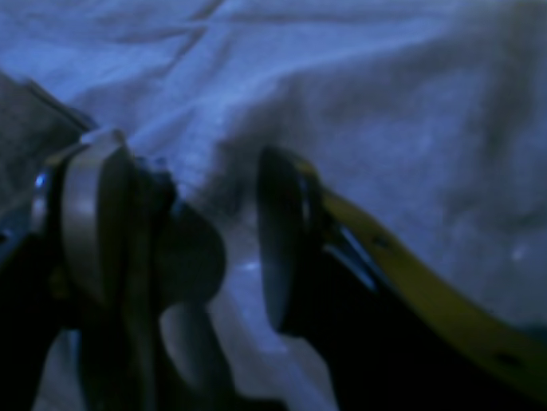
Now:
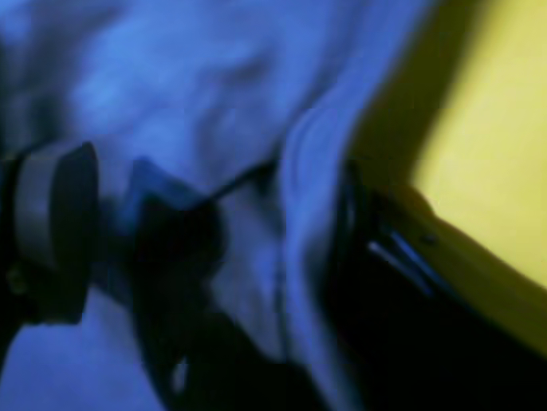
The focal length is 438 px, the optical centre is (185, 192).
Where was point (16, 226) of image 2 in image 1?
on the gripper
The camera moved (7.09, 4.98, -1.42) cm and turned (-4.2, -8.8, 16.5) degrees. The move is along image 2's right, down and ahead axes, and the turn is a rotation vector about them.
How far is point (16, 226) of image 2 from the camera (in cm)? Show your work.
Match in image 1: it moves with the camera, so can't triangulate
Estimated depth ≈ 8.5 cm
